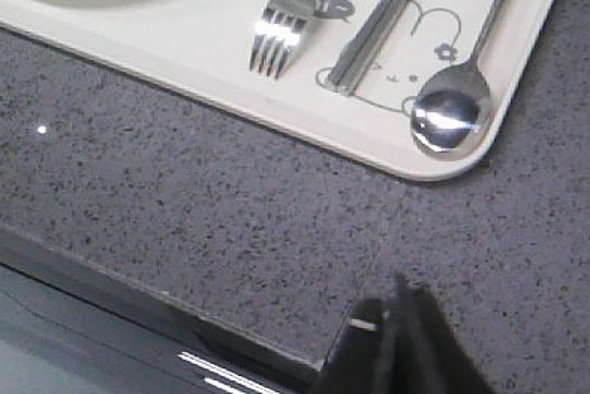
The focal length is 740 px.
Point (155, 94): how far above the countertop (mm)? 0mm
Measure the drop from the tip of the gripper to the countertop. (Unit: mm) 187mm
